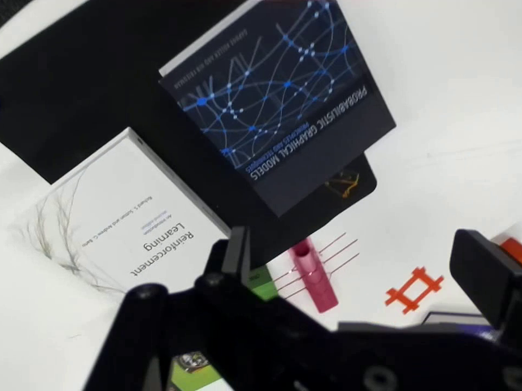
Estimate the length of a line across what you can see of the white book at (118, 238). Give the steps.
True size ≈ 18.7 cm
Opposite edges: (80, 277), (179, 178)
Size in pixels = √((179 - 80)² + (277 - 178)²) = 140 px
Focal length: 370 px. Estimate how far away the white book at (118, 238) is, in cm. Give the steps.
Distance from the camera = focal length · true size / size in pixels = 370 · 18.7 / 140 = 49.4 cm
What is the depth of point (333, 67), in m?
0.443
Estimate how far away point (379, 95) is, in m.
0.482
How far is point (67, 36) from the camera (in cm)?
39.2
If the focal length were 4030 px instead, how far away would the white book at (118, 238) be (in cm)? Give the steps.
Distance from the camera = focal length · true size / size in pixels = 4030 · 18.7 / 140 = 538.3 cm
